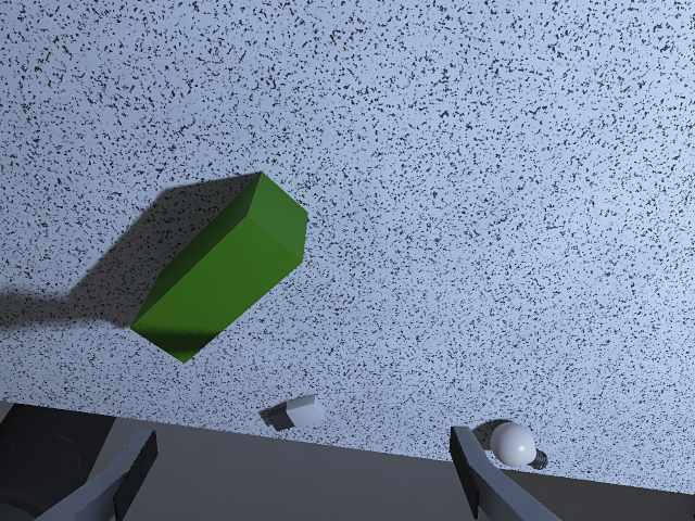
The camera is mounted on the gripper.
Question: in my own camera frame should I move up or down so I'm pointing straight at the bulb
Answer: down

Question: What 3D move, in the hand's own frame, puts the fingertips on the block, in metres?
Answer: left by 0.042, up by 0.042, forward by 0.079

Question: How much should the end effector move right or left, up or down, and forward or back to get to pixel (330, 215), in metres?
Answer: right by 0.009, up by 0.061, forward by 0.128

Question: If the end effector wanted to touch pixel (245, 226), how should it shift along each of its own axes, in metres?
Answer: left by 0.029, up by 0.065, forward by 0.071

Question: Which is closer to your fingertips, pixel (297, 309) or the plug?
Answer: pixel (297, 309)

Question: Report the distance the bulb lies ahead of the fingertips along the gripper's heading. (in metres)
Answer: 0.154

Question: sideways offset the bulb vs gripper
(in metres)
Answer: right by 0.139

